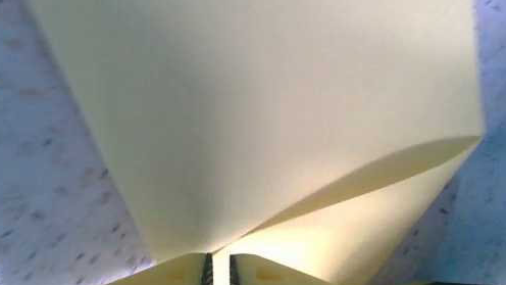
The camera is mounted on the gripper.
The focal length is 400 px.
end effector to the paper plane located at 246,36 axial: 2 cm
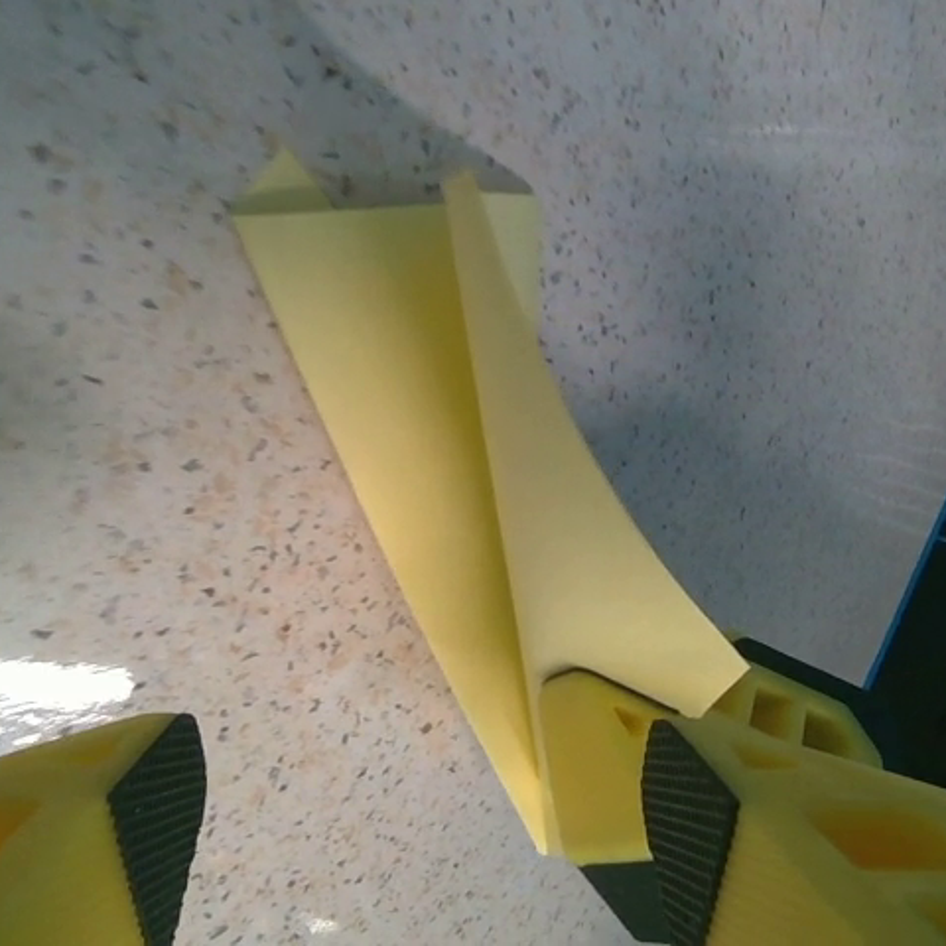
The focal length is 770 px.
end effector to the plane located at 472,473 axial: 9 cm
